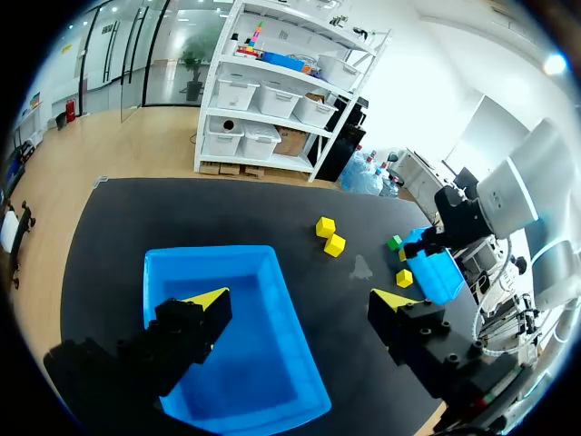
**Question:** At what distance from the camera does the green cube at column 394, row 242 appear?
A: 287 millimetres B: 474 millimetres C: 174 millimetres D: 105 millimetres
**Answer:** B

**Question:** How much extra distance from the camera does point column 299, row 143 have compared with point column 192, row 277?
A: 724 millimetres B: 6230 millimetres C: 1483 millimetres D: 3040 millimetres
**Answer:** C

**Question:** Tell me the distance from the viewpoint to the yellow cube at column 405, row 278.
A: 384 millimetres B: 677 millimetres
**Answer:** A

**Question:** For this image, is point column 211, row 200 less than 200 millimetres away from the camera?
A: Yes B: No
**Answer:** B

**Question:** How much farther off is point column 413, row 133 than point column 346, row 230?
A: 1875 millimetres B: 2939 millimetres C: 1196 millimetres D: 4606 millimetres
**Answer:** A

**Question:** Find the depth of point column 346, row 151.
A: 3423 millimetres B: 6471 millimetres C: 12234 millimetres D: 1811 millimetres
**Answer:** D

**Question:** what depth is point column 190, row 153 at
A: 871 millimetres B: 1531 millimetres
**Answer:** B

